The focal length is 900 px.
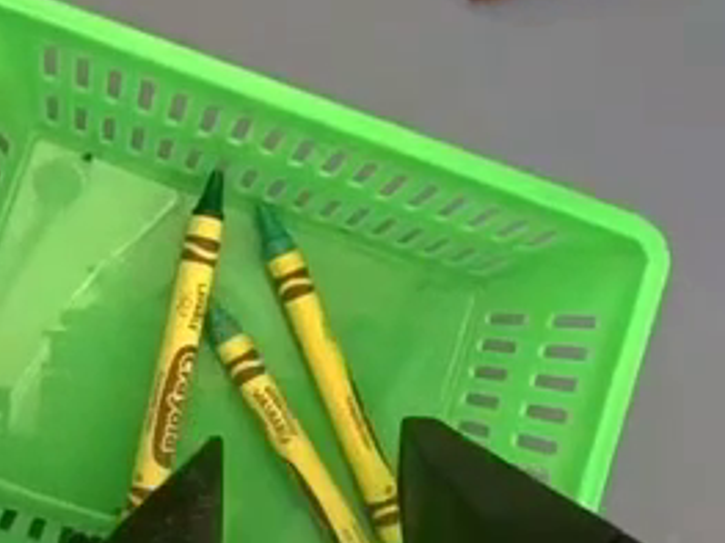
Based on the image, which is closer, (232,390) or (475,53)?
(232,390)

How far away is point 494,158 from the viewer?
0.249 metres

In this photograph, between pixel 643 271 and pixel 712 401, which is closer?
pixel 643 271

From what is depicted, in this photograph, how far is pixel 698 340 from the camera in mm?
262

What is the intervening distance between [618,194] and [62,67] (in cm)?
15.4

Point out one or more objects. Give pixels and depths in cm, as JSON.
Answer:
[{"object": "green tray", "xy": [530, 257], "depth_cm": 21.3}]

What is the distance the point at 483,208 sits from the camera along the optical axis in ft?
0.640

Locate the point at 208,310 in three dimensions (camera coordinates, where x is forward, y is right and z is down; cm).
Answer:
(21.8, -3.9, 1.0)

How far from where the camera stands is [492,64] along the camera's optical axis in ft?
0.823

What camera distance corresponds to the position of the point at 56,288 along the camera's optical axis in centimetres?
21.1

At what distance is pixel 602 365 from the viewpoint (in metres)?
0.192

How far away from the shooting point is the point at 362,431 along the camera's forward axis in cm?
22.1

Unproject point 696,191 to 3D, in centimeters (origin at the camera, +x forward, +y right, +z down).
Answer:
(26.5, 9.0, -2.2)

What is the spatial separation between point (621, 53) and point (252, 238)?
4.57 inches

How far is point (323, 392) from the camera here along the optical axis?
0.221 meters

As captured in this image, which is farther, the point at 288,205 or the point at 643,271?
the point at 288,205

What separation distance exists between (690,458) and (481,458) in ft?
0.600

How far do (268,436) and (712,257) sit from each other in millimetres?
134
